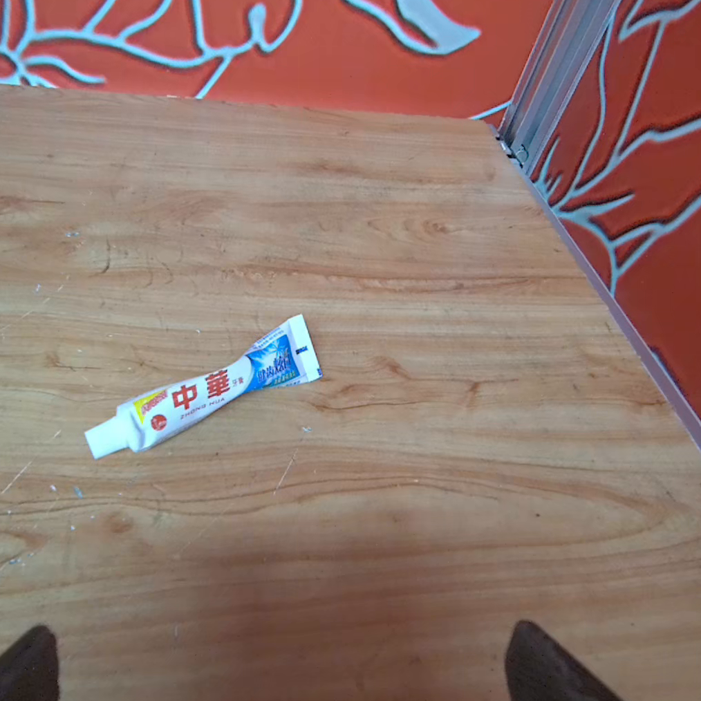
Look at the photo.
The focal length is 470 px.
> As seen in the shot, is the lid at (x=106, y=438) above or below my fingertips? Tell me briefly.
The lid at (x=106, y=438) appears above the fingertips in the shot.
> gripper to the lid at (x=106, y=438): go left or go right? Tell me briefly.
Left!
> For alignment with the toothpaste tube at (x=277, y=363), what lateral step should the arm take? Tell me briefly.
4 mm left, approximately.
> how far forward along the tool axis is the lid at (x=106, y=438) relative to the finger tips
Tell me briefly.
Approx. 87 mm.
